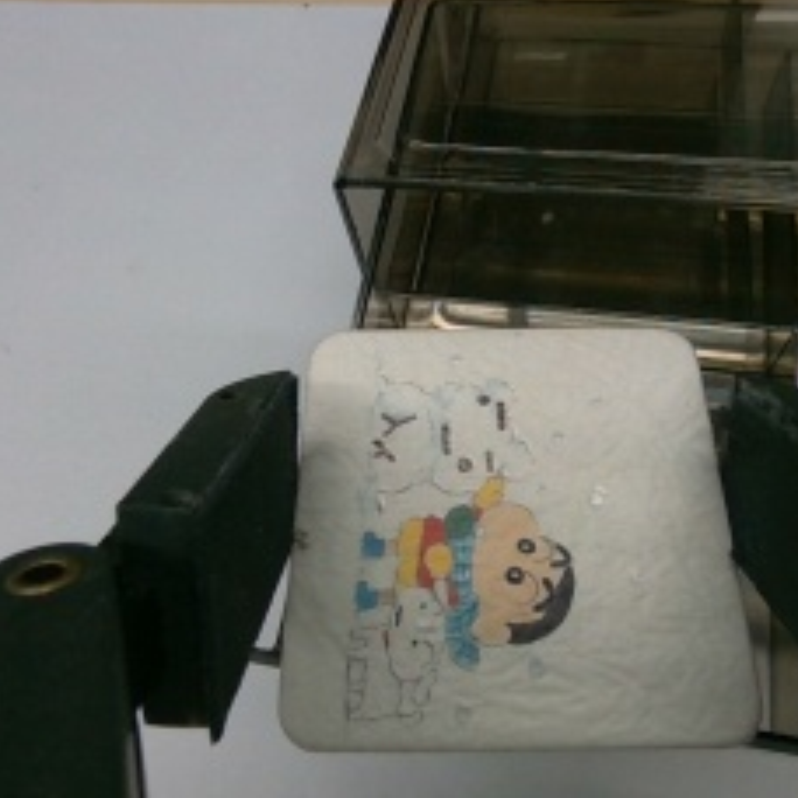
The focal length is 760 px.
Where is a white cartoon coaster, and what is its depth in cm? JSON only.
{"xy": [512, 610], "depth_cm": 8.4}
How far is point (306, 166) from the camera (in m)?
0.281
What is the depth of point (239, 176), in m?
0.281
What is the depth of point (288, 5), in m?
0.331
